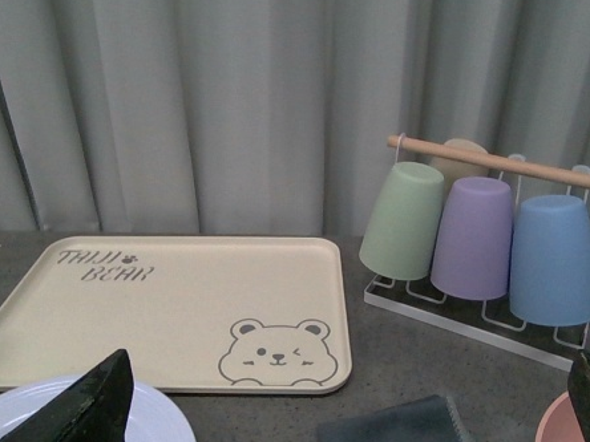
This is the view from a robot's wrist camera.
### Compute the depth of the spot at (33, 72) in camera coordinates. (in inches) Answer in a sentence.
In this image, the depth of the spot at (33, 72) is roughly 24.8 inches.

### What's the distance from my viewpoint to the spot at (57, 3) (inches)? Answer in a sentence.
The spot at (57, 3) lies at roughly 24.6 inches from the camera.

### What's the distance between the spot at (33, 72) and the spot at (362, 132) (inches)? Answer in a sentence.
The Euclidean distance from the spot at (33, 72) to the spot at (362, 132) measures 16.0 inches.

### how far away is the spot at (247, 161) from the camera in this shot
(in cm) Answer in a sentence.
Measured from the camera, the spot at (247, 161) is 69.7 centimeters away.

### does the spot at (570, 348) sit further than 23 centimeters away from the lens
yes

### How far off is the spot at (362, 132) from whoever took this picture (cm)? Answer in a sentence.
The depth of the spot at (362, 132) is 69.6 centimeters.

